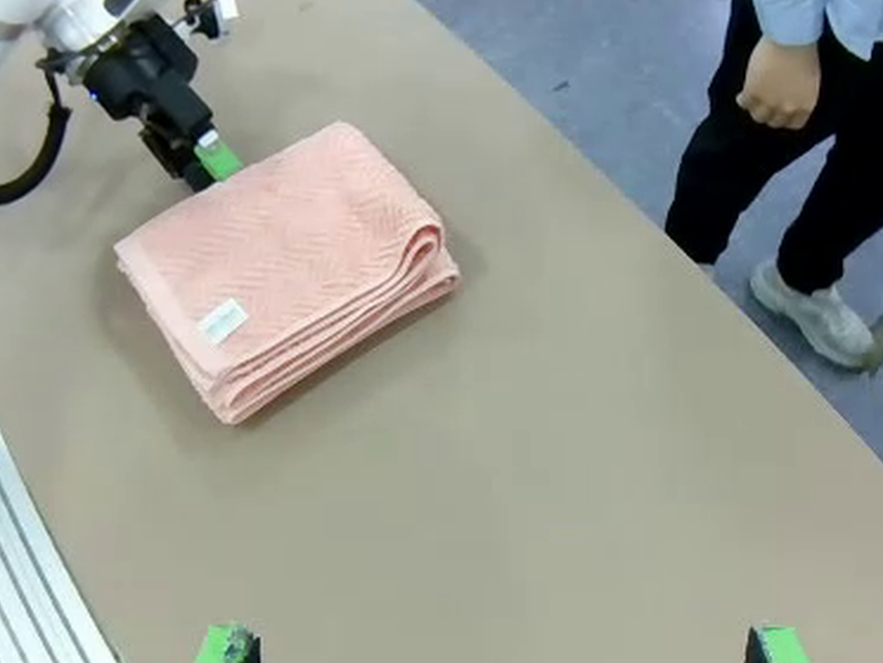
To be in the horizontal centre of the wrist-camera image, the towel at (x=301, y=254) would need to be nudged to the right.
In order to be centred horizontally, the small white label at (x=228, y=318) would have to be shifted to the right.
